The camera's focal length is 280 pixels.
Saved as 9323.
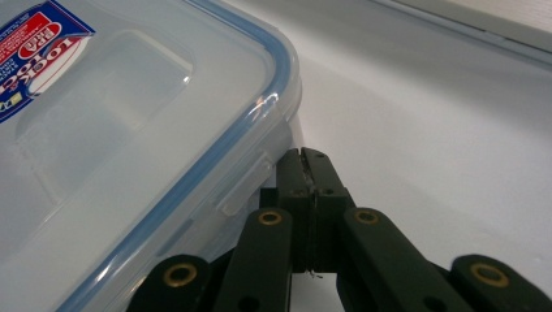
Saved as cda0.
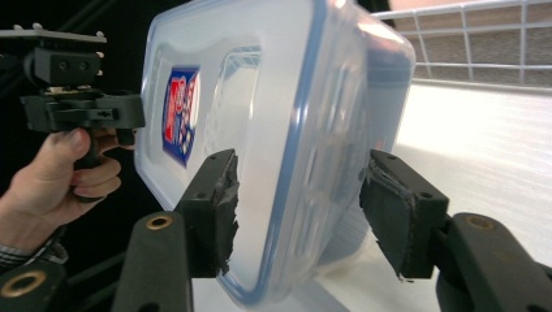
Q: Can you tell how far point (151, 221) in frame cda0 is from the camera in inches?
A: Looks like 2.7 inches.
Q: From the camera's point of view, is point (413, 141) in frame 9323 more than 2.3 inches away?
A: Yes.
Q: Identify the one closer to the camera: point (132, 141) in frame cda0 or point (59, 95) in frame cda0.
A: Point (59, 95) in frame cda0 is nearer.
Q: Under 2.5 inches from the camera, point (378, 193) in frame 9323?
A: No.
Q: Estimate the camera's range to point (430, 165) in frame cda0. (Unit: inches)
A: The depth is 14.1 inches.
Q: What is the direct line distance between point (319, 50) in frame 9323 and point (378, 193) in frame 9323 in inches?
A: Looks like 3.9 inches.
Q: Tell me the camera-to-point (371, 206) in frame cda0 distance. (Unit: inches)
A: About 4.0 inches from the camera.
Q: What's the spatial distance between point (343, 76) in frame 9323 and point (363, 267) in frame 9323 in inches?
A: About 5.1 inches apart.
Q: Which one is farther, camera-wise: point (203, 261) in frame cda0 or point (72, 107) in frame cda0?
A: Looks like point (72, 107) in frame cda0.
